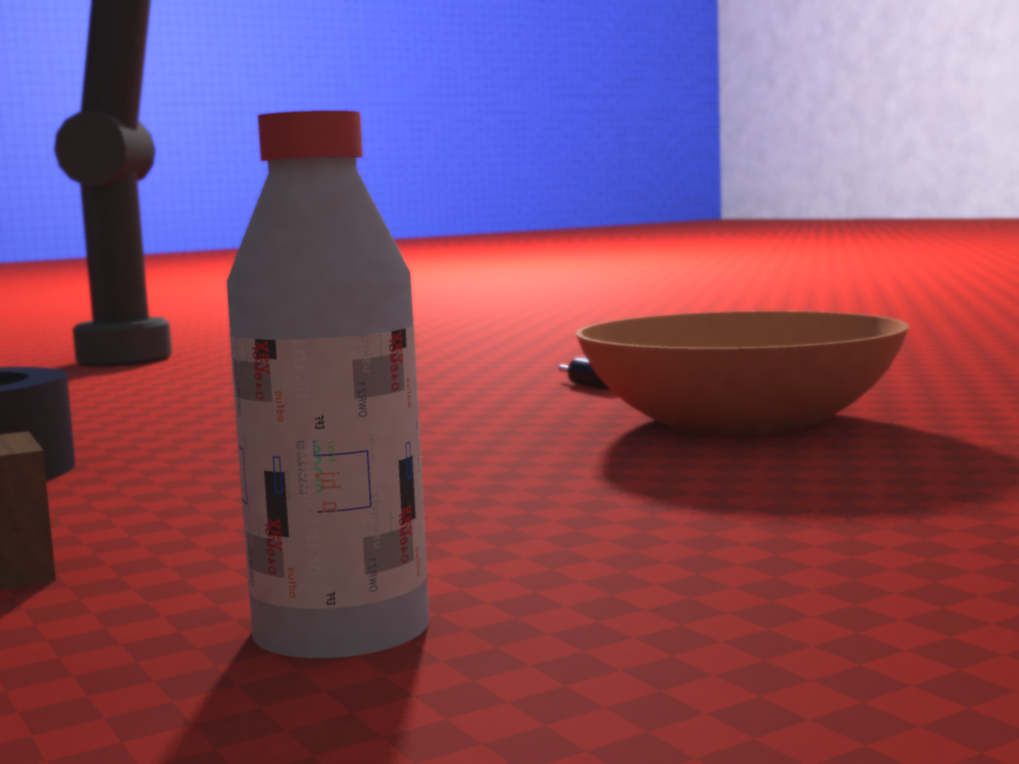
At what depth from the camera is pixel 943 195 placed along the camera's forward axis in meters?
3.699

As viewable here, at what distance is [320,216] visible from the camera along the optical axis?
1.178 ft

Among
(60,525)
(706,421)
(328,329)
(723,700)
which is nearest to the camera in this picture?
(723,700)

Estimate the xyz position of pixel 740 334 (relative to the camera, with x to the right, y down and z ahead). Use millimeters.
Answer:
(142, -29, 780)

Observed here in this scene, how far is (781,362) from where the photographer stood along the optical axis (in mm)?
614

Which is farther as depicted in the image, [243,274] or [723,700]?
[243,274]

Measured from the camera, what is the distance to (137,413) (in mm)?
816

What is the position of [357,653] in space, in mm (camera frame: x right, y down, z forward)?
(-44, 79, 370)

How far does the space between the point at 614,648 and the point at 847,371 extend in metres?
0.308

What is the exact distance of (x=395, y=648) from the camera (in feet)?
1.231

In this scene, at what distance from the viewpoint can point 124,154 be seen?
1034mm

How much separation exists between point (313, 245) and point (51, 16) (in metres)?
3.294

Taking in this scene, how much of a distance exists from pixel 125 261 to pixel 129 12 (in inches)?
7.99

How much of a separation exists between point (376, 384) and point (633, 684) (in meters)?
0.110

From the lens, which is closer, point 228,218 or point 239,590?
point 239,590

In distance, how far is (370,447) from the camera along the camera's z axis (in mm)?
365

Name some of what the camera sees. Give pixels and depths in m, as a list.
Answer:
- bottle (326, 402): 0.358 m

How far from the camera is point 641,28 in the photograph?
4.277m
